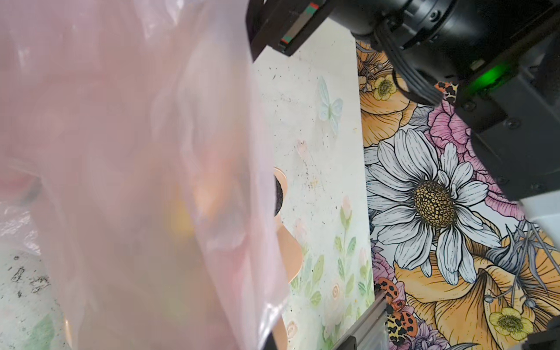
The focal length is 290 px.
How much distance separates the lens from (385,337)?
0.79m

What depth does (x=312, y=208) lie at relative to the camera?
1.737 ft

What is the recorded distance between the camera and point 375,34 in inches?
6.44

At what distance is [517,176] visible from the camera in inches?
7.36

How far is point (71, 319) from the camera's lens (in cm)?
19.7

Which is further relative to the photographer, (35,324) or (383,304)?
(383,304)

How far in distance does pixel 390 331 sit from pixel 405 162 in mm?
407

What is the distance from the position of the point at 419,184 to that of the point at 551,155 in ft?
2.01

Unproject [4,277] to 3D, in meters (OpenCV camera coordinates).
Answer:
(-0.192, 0.067, 0.189)

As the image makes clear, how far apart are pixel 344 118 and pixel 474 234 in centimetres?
36.7

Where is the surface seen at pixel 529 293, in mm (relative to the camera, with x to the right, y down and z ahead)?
(486, 217, 651)

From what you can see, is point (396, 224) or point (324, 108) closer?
point (324, 108)

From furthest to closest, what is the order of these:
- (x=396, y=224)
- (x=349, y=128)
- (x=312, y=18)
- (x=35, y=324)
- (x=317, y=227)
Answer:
(x=396, y=224)
(x=349, y=128)
(x=317, y=227)
(x=35, y=324)
(x=312, y=18)

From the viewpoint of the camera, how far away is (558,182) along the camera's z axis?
0.605ft

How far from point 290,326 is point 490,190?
1.670 ft

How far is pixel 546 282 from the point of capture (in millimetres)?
635

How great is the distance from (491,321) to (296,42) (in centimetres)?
77.1

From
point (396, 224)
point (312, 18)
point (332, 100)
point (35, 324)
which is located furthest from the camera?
point (396, 224)

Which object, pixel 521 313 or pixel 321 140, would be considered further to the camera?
pixel 521 313

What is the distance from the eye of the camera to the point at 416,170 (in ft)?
2.46

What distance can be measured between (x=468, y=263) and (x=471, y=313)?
0.331 feet

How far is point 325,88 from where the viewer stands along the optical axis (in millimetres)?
596

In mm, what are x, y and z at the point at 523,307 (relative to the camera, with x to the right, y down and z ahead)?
(480, 244, 657)
